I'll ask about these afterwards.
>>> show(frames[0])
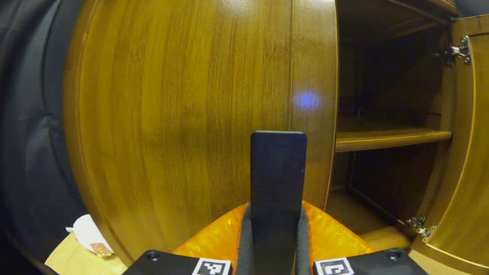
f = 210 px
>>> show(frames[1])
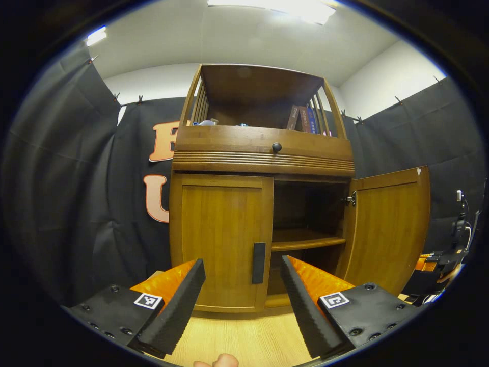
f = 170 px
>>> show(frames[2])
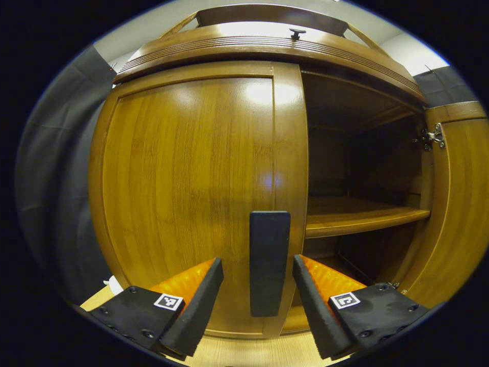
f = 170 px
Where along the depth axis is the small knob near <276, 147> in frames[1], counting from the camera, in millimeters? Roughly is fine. The small knob near <276, 147> in frames[1] appears at a camera distance of 422 millimeters.
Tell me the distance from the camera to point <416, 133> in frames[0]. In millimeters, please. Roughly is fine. Point <416, 133> in frames[0] lies at roughly 227 millimeters from the camera.
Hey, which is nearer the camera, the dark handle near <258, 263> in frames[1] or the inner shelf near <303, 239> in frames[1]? Depth-wise, of the dark handle near <258, 263> in frames[1] and the inner shelf near <303, 239> in frames[1], the nearer is the dark handle.
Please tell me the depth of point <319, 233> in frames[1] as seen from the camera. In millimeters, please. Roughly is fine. The picture puts point <319, 233> in frames[1] at a depth of 554 millimeters.
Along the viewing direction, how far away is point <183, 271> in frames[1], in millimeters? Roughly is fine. Point <183, 271> in frames[1] appears at a camera distance of 109 millimeters.
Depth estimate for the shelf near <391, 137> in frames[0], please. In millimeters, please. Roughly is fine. The scene depth at the shelf near <391, 137> in frames[0] is 220 millimeters.
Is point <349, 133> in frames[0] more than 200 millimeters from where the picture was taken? Yes.
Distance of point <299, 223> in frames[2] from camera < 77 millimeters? No.
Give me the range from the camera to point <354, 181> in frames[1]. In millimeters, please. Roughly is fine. Seen from the camera, point <354, 181> in frames[1] lies at a depth of 425 millimeters.
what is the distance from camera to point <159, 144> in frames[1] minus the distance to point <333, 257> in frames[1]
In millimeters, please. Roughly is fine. Subtracting the depth of point <333, 257> in frames[1] from that of point <159, 144> in frames[1] gives 437 millimeters.
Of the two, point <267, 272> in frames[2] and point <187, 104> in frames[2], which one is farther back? Comparing point <187, 104> in frames[2] and point <267, 272> in frames[2], the more distant object is point <187, 104> in frames[2].
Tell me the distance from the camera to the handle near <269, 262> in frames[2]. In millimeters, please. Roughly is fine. The picture puts the handle near <269, 262> in frames[2] at a depth of 116 millimeters.
